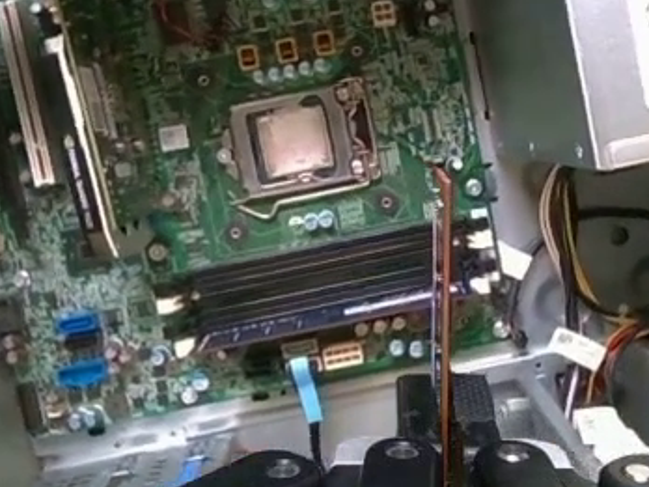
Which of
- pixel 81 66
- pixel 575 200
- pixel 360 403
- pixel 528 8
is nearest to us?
pixel 528 8

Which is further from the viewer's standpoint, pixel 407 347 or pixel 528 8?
pixel 407 347

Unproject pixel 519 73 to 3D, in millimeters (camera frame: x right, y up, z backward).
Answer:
(78, 68, -286)

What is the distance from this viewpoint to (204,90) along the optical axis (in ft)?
1.170

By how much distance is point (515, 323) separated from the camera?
37.8 centimetres

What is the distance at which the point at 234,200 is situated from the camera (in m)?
0.360

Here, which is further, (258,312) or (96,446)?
(96,446)

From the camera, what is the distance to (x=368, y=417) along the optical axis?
39.6 centimetres

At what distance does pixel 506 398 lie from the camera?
379mm

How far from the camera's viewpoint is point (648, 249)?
1.220 ft

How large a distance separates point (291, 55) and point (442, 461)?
256 millimetres

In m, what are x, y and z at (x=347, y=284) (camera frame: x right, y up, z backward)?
(0.012, -0.019, -0.362)

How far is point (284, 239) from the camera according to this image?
0.366 m

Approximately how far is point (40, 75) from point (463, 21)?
204 mm

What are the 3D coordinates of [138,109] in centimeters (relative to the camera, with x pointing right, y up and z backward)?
(-8.8, 6.4, -35.2)

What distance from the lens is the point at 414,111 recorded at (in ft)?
1.163

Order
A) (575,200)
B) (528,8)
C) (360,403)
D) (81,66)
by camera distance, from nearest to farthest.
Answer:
(528,8) → (81,66) → (575,200) → (360,403)

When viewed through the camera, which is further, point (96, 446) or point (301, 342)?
point (96, 446)

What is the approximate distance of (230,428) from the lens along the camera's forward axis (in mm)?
398

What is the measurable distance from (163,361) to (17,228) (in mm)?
95

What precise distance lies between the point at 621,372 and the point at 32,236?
0.295 meters

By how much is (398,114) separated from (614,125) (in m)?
0.153

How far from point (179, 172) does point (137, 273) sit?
0.054 m
